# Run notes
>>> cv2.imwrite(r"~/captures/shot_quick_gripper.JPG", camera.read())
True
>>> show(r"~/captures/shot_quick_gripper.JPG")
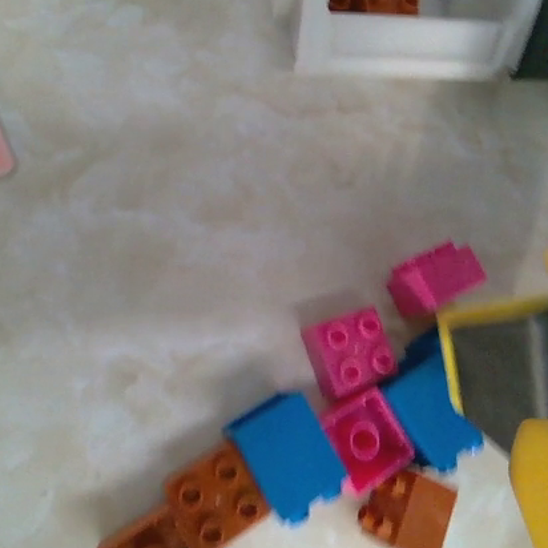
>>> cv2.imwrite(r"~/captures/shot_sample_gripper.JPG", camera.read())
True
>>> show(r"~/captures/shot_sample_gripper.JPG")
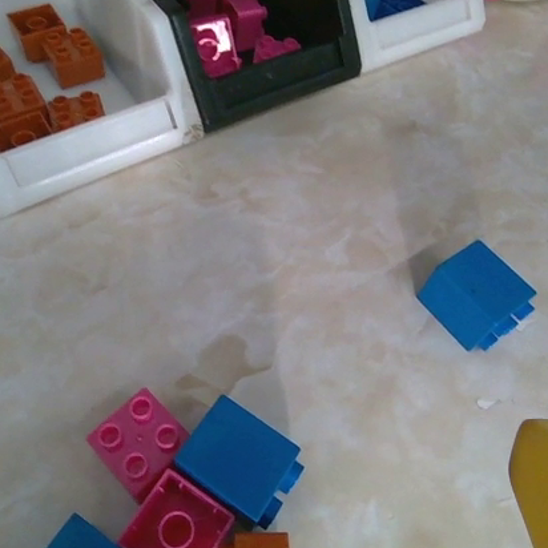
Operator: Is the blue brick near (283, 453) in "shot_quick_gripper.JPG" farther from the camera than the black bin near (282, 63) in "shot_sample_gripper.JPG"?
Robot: No
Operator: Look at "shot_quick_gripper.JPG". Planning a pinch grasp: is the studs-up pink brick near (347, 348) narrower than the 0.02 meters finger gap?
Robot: No
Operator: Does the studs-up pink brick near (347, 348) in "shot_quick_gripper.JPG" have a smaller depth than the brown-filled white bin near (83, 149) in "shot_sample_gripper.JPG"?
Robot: Yes
